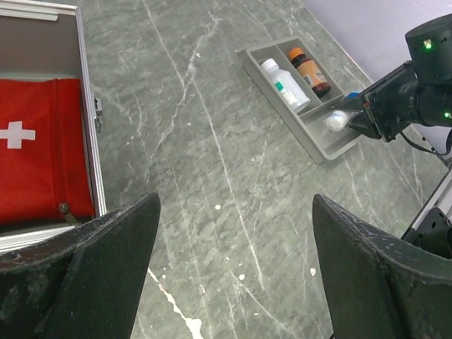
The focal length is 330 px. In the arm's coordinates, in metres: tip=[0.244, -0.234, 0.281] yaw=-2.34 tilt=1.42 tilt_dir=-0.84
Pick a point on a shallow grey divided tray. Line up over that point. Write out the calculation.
Shallow grey divided tray: at (324, 146)
Spot straight below the gripper: (156, 291)
Offset right in the picture: about 0.247 m
Offset up in the picture: about 0.252 m
Picture right, in the arm's axes = (cos(yaw), sin(yaw)) = (cos(-2.34), sin(-2.34)) = (-0.696, -0.718)
Picture up, in the arm's axes = (-sin(yaw), cos(yaw)) = (0.718, -0.696)
Move = offset right * picture right + offset up * picture up = 0.247 * (-0.696, -0.718) + 0.252 * (0.718, -0.696) = (0.009, -0.353) m
New position = tip + move = (0.244, -0.234) + (0.009, -0.353) = (0.253, -0.587) m
Length of the move = sqrt(0.009^2 + (-0.353)^2) = 0.353 m
Lined up before the move (within 0.02 m)? 0.353 >= 0.02, so no
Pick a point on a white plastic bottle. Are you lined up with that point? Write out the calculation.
White plastic bottle: at (286, 86)
Spot straight below the gripper: (156, 291)
Offset right in the picture: about 0.155 m
Offset up in the picture: about 0.320 m
Picture right, in the arm's axes = (cos(yaw), sin(yaw)) = (cos(-2.34), sin(-2.34)) = (-0.696, -0.718)
Picture up, in the arm's axes = (-sin(yaw), cos(yaw)) = (0.718, -0.696)
Move = offset right * picture right + offset up * picture up = 0.155 * (-0.696, -0.718) + 0.320 * (0.718, -0.696) = (0.122, -0.334) m
New position = tip + move = (0.244, -0.234) + (0.122, -0.334) = (0.366, -0.568) m
Length of the move = sqrt(0.122^2 + (-0.334)^2) = 0.356 m
Lined up (within 0.02 m)? 0.356 >= 0.02, so no
